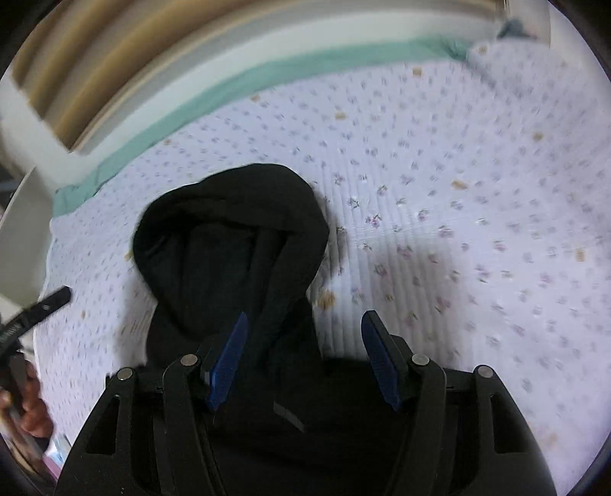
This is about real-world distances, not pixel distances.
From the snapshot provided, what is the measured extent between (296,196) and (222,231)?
106 mm

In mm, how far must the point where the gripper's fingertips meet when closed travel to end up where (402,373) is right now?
68

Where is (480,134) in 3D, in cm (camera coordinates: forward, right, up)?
(23.6, 25.8, 18.0)

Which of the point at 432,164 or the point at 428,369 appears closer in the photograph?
the point at 428,369

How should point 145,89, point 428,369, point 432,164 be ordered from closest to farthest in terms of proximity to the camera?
point 428,369 < point 432,164 < point 145,89

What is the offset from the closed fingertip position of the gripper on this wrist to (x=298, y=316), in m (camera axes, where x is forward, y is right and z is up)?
(0.094, -0.006, -0.020)

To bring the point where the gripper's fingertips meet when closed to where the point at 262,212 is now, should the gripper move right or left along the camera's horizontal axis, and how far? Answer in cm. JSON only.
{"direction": "left", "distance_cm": 3.9}

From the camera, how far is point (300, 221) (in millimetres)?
204

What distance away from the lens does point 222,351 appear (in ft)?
0.274

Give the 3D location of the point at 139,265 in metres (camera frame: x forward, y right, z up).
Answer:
(0.266, -0.222, -0.010)

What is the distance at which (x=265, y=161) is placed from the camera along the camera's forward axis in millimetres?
346

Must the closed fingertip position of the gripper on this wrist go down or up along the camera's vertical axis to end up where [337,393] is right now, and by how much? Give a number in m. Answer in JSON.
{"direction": "down", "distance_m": 0.082}

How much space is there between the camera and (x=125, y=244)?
0.387m

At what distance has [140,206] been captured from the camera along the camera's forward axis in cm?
41.2

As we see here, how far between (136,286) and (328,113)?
443 mm

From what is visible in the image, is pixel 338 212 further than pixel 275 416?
Yes

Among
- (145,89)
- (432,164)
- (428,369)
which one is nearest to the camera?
(428,369)

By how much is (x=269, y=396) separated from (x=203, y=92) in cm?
63.3

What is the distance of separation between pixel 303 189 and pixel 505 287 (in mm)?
233

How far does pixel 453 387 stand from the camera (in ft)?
0.204

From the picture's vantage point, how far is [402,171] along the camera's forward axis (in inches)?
10.49

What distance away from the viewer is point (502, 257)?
0.188 m

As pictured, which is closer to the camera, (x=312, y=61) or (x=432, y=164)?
(x=432, y=164)

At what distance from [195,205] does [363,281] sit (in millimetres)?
194

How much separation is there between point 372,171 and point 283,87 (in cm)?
31.2

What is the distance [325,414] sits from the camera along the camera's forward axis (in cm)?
17.3

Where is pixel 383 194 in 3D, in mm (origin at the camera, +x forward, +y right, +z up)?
(265, 96, 75)
